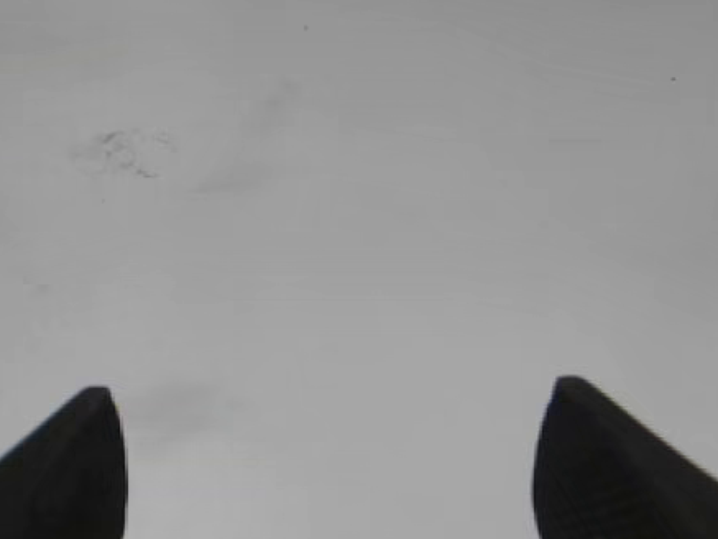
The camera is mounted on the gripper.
Seen from the camera, the surface at (x=488, y=267) lies at a depth of 420 mm.
Looking through the camera, the surface at (x=635, y=490) is about 92 mm away.
For the surface at (x=345, y=285) versus the surface at (x=516, y=472), the deeper object is the surface at (x=345, y=285).
Measured point to point, the surface at (x=516, y=472) and the surface at (x=488, y=267) are 114 mm apart.
The distance from the camera to the surface at (x=306, y=303) is 406 mm.
The distance between the lens and the surface at (x=630, y=193) is 452 mm.
Seen from the camera, the surface at (x=104, y=332) lies at a depth of 394 mm.
